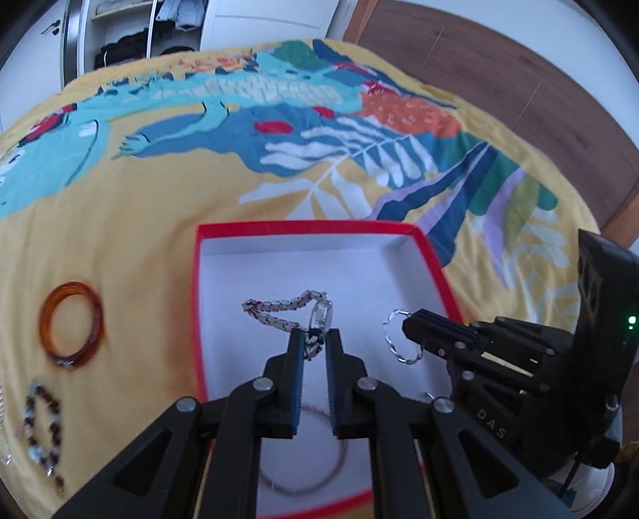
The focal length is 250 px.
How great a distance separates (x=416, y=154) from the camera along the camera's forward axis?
41.9 cm

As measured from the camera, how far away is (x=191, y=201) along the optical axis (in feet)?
0.715

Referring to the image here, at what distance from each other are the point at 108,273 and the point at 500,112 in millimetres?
1043

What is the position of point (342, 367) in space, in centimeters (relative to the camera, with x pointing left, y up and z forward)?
(-0.9, -4.1, 8.8)

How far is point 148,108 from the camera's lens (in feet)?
1.052

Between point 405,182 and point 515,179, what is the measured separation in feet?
0.808

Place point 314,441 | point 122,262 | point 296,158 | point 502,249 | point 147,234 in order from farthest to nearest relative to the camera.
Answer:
point 502,249, point 296,158, point 147,234, point 122,262, point 314,441

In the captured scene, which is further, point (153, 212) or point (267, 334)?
point (153, 212)

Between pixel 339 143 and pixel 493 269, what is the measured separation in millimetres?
297

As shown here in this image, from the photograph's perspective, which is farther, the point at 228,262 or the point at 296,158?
the point at 296,158

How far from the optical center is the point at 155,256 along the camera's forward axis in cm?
17.8

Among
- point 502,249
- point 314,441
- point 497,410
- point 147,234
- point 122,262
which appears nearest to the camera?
point 497,410

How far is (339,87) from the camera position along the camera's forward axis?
1.844 ft

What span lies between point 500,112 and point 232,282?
951 millimetres

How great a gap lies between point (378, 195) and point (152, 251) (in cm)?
26.2

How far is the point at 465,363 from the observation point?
115mm

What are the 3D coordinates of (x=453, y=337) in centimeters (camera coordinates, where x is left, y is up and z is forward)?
(-8.4, -4.8, 13.5)

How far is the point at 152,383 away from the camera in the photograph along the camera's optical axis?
127 millimetres

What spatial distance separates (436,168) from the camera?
407 mm

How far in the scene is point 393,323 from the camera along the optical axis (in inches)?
8.35

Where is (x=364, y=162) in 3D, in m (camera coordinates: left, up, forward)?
(-0.067, 0.147, 0.354)

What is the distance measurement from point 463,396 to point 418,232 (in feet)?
0.563

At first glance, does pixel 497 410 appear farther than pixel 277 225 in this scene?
No
